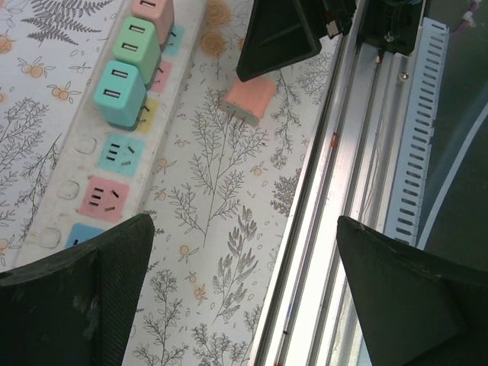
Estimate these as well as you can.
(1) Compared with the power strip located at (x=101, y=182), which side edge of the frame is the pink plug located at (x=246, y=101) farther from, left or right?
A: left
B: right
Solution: A
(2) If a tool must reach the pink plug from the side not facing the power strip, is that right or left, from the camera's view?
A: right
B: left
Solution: A
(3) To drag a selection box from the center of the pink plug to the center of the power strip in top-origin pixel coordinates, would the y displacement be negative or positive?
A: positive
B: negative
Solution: A
